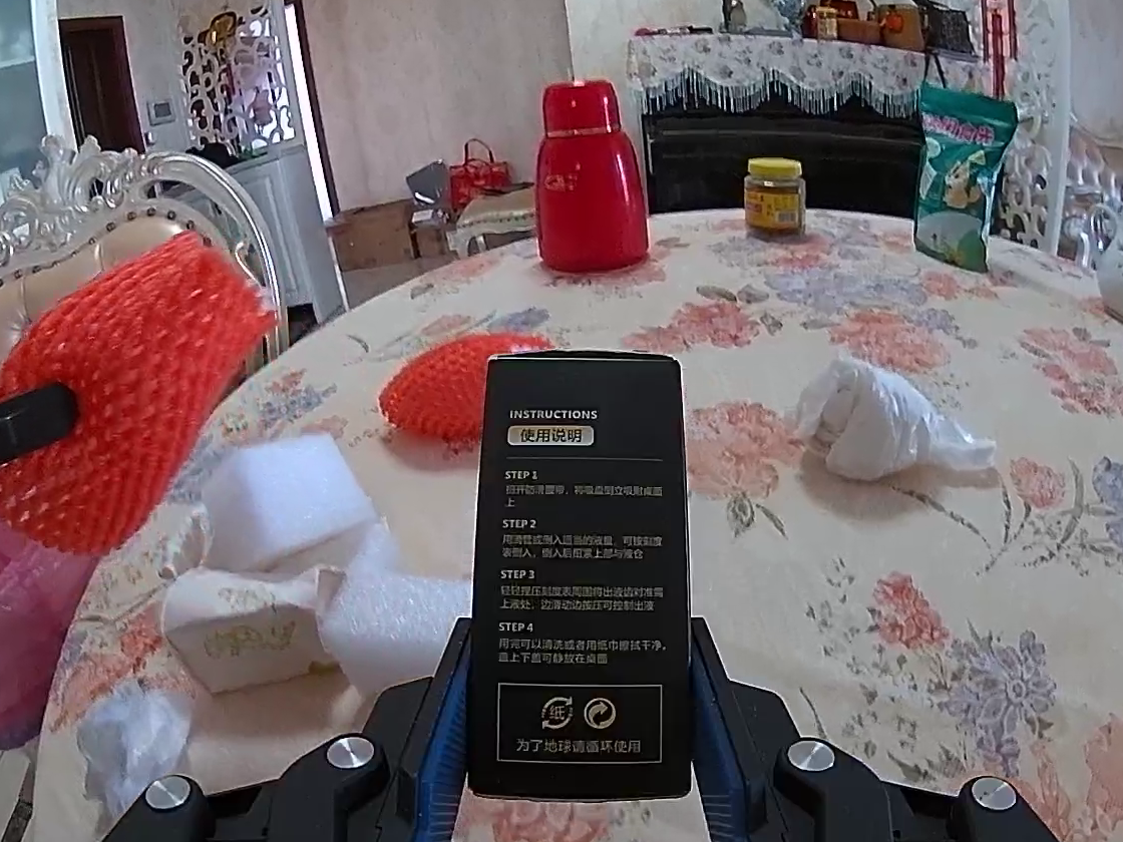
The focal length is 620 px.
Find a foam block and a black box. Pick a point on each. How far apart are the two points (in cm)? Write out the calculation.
Foam block: pixel (282, 496), depth: about 26.4 cm
Black box: pixel (583, 609), depth: about 10.4 cm
Difference across the image: about 13.9 cm
Depth difference = 26.4 - 10.4 = 16.0 cm
Straight-line distance = sqrt(difference across the image^2 + depth difference^2) = sqrt(13.9^2 + 16.0^2) = 21.2 cm
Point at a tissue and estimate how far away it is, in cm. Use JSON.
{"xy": [872, 424], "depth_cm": 31.5}
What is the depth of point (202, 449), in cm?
46.4
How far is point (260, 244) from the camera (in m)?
0.630
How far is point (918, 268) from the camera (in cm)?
66.5
